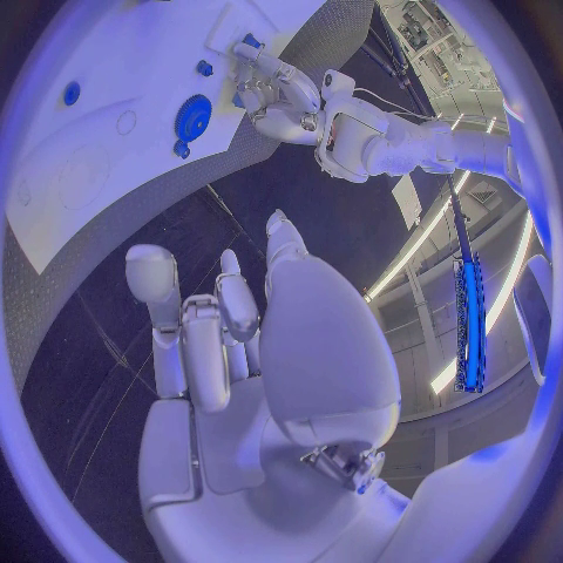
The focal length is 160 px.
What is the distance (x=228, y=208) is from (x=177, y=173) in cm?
80.2

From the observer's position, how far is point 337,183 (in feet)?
2.957

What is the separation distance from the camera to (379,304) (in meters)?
2.338

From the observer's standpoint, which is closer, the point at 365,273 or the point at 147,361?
the point at 147,361

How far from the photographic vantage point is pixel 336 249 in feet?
3.451

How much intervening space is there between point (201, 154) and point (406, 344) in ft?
10.891

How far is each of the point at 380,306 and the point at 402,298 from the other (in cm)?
45.6

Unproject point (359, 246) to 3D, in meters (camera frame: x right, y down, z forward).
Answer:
(0.592, -0.195, 1.032)

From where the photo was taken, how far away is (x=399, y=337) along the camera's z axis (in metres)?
2.268

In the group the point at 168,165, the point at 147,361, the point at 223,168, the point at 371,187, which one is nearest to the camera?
the point at 168,165

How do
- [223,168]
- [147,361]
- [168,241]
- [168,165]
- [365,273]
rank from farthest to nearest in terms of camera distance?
[365,273] → [168,241] → [147,361] → [223,168] → [168,165]

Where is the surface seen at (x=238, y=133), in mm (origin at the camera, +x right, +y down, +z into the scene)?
(-91, -281, 306)

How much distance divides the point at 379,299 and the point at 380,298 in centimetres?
2.7

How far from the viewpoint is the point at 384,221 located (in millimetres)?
951

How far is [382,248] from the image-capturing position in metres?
1.018

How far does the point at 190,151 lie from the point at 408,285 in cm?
316.3

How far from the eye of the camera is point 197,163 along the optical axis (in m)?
0.265

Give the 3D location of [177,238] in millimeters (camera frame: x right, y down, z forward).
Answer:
(-497, -169, 689)

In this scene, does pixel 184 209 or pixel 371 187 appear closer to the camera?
pixel 184 209

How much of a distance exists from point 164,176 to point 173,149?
4.5 centimetres

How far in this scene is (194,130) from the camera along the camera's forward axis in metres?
0.165

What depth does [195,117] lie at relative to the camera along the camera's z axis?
0.150 m

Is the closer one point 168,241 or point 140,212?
point 140,212
